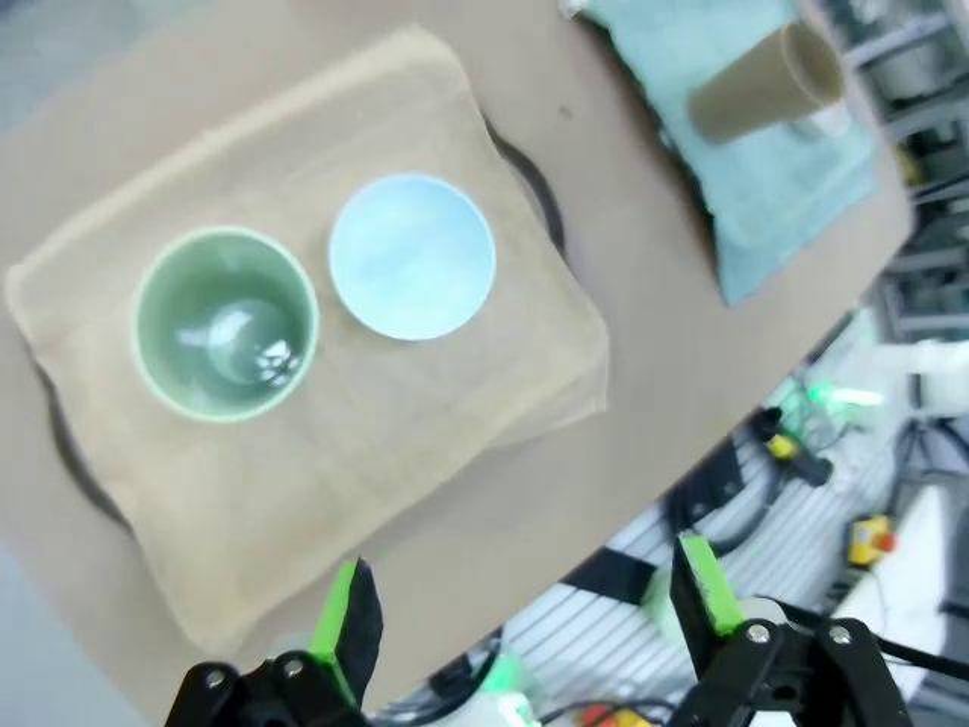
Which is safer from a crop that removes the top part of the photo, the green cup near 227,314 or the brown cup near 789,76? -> The green cup.
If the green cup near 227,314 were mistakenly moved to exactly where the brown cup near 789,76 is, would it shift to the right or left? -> Right.
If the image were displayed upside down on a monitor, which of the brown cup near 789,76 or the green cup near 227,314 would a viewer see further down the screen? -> The brown cup.
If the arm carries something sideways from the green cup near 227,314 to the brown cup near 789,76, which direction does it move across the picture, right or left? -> Right.
